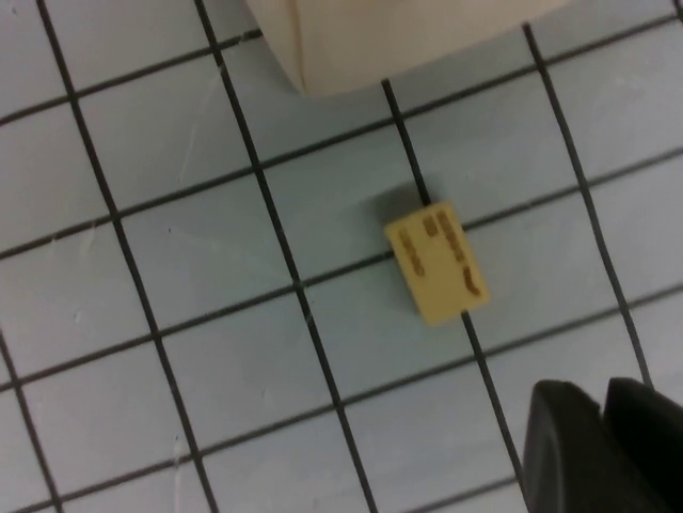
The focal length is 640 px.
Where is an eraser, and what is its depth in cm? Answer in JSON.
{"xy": [438, 266], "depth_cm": 20.5}
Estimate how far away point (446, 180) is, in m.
0.212
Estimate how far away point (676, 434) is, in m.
0.090
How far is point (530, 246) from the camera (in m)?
0.212
